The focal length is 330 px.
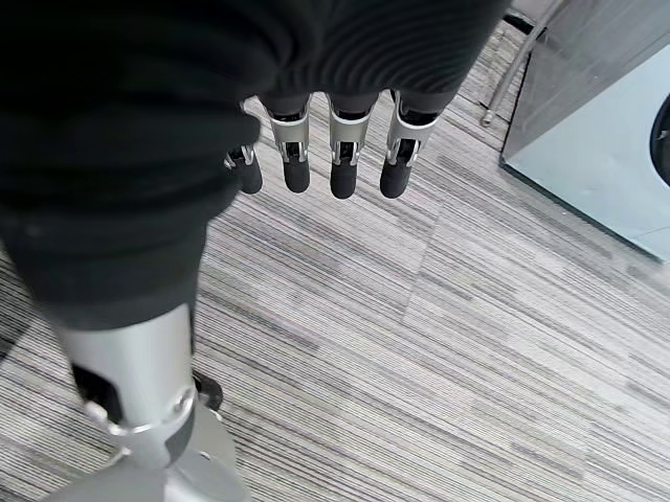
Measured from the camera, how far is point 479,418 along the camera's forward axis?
57.9 cm

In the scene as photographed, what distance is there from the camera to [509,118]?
2.579 ft

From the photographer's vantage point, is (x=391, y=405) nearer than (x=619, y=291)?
Yes

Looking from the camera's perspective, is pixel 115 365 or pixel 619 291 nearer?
pixel 115 365

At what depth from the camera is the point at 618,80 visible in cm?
48.5

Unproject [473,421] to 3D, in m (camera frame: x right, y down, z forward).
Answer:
(0.268, 0.271, 0.574)

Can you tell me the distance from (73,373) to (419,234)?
642mm

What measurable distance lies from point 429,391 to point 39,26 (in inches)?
24.76

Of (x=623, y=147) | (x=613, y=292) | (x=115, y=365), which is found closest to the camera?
(x=115, y=365)

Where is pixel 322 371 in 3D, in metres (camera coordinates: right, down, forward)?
(0.005, 0.174, 0.542)

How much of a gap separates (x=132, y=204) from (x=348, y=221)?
592 millimetres

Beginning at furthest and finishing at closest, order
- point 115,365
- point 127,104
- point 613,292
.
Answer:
point 613,292
point 115,365
point 127,104

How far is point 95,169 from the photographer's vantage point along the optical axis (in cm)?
4.4

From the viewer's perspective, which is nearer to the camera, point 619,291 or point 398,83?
point 398,83

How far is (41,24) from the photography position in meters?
0.04

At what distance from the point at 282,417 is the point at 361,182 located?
454mm

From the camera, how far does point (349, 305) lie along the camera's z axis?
583 millimetres

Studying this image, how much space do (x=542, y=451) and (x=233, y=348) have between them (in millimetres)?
576

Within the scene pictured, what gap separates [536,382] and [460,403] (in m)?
0.17

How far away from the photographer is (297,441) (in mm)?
507

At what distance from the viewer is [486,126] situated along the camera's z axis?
0.77 meters

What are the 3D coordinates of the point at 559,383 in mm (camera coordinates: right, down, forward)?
(458, 223, 630)

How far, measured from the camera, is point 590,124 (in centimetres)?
56.3
